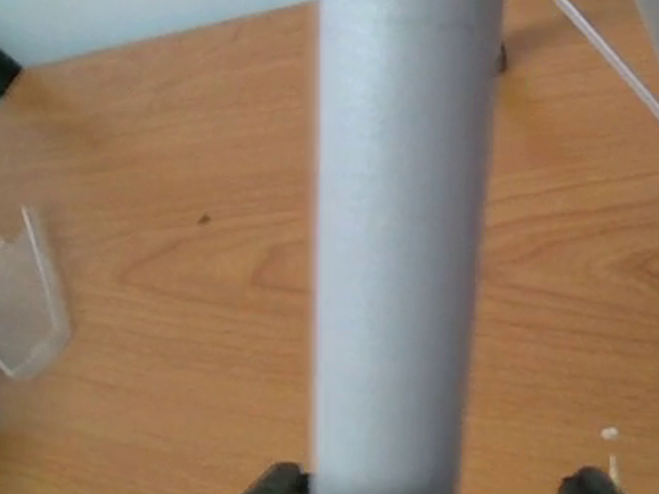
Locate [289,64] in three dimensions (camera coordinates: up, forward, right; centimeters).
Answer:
(11.3, 48.2, -2.4)

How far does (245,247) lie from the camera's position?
407 mm

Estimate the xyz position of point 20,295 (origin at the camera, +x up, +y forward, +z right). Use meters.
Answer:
(-0.030, 0.507, -0.190)

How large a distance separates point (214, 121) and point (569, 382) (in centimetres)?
30.8

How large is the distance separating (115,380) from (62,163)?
0.23 meters

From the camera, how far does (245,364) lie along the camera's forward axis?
360 millimetres

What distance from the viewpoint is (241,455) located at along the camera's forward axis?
33.2cm

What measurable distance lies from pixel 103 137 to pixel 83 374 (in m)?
0.21

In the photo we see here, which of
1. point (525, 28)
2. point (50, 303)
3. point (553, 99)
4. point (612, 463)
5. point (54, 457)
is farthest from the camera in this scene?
point (50, 303)

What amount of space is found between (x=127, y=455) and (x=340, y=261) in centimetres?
34.4

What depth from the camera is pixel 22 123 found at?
2.206 ft

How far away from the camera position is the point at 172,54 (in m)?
0.58

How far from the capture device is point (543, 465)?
25.1 cm

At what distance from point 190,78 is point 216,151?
0.314 feet

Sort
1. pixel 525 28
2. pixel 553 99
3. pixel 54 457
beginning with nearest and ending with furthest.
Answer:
1. pixel 553 99
2. pixel 525 28
3. pixel 54 457

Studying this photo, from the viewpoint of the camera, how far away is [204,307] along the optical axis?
0.40 m

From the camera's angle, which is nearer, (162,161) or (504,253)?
(504,253)

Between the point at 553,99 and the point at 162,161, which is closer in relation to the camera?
the point at 553,99

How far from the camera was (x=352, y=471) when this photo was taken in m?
0.06

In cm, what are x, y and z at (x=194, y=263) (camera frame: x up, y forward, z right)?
(-0.9, 42.5, -7.1)

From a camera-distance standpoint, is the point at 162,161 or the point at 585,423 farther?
the point at 162,161

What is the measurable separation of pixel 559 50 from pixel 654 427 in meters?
0.19

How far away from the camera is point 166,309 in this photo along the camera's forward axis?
418 millimetres
